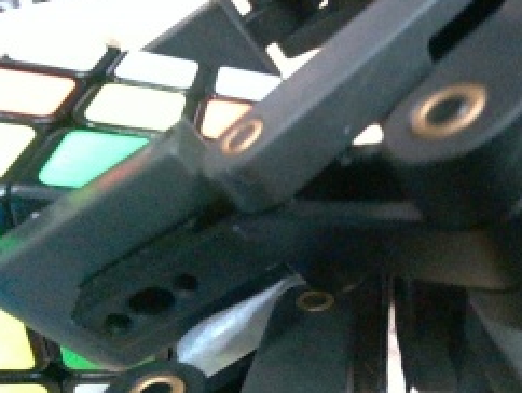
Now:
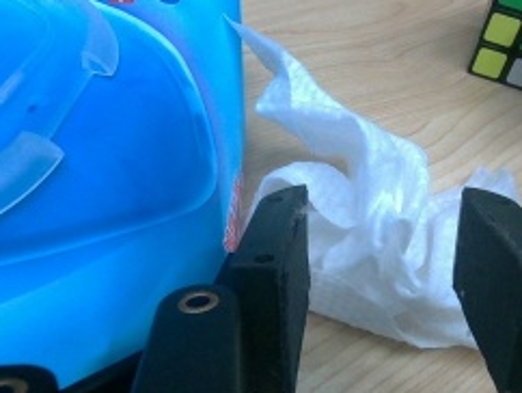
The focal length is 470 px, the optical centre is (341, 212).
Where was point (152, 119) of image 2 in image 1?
out of view
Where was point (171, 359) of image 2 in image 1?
on the gripper
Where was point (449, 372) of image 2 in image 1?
out of view
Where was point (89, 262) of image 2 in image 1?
out of view
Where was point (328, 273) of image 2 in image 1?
out of view
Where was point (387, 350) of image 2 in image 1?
out of view
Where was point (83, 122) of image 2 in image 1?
out of view
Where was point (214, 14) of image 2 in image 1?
out of view
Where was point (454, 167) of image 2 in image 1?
out of view
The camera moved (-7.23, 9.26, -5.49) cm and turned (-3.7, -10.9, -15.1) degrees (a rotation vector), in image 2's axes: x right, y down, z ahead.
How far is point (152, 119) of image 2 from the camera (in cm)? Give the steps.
In image 1: out of view, so can't triangulate
Depth ≈ 10.7 cm
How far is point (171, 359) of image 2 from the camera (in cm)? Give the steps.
In image 1: it moves with the camera, so can't triangulate
Depth ≈ 5.8 cm
